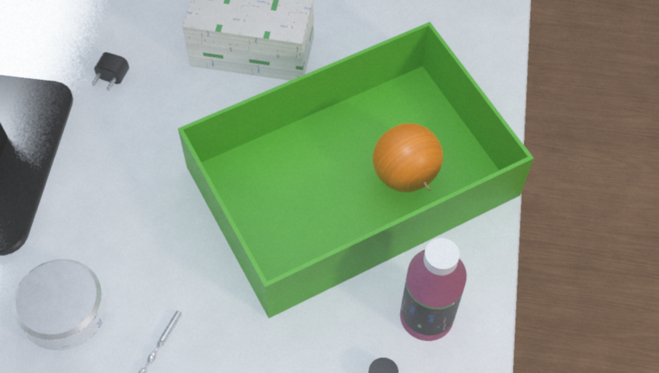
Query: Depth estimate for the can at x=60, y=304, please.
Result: 913 mm.
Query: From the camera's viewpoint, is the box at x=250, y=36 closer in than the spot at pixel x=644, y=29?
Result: Yes.
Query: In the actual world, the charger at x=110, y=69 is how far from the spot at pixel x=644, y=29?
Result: 1372 mm.
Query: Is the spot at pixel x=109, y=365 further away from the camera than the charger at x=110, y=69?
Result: No.
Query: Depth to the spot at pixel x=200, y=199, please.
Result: 1014 mm.
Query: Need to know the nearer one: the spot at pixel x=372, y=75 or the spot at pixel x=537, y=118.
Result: The spot at pixel x=372, y=75.
